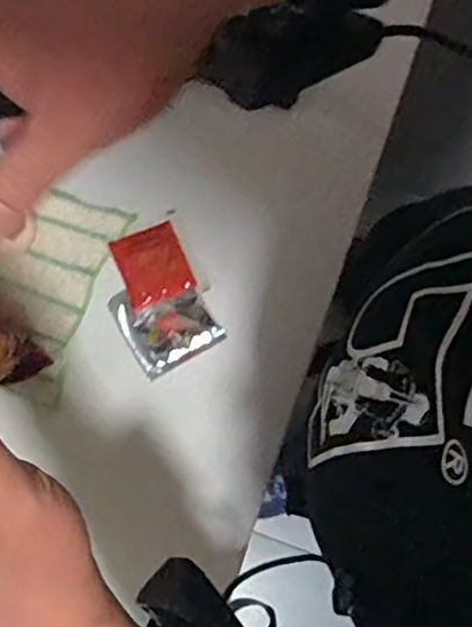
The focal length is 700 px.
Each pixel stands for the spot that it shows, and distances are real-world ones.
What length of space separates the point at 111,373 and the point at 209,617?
9.96 inches

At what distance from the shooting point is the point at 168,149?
604 mm

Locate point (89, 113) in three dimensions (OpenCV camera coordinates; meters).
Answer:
(-0.051, -0.070, 0.243)

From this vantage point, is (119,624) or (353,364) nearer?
(119,624)

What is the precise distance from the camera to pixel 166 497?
0.544 metres

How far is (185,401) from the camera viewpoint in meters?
0.568

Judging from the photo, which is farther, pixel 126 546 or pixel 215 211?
pixel 215 211

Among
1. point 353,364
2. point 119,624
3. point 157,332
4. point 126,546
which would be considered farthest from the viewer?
point 157,332

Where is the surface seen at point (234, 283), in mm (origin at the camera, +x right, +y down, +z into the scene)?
(-2, -25, 596)

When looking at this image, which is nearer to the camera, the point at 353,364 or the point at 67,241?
the point at 353,364

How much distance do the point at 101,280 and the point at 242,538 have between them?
236mm

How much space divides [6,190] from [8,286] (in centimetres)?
33.7

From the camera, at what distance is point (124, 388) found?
562mm

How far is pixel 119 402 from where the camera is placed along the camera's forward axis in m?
0.559

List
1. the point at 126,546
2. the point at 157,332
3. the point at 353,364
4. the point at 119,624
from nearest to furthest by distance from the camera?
the point at 119,624, the point at 353,364, the point at 126,546, the point at 157,332

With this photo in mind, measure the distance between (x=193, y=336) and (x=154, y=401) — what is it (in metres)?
0.062

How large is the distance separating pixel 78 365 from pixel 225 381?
121 millimetres

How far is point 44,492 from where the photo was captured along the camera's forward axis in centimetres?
26.6

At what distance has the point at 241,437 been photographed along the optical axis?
0.568 meters

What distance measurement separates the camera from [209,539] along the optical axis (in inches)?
21.16

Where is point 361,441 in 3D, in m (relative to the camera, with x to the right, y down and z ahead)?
(0.060, 0.063, 0.347)

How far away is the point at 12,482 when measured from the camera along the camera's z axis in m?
0.254

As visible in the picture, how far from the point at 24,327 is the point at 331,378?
0.282m
